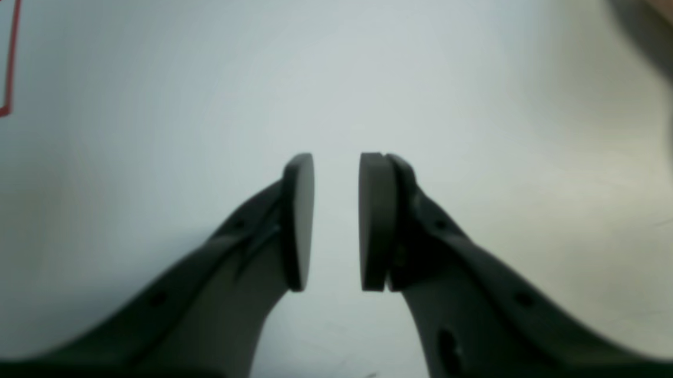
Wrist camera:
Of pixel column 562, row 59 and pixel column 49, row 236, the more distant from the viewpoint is pixel column 49, row 236.
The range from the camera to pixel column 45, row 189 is 32.0 cm.
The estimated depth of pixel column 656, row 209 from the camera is 17.7 cm.
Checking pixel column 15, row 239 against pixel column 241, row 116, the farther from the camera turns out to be pixel column 15, row 239.
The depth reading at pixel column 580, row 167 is 19.0 cm.
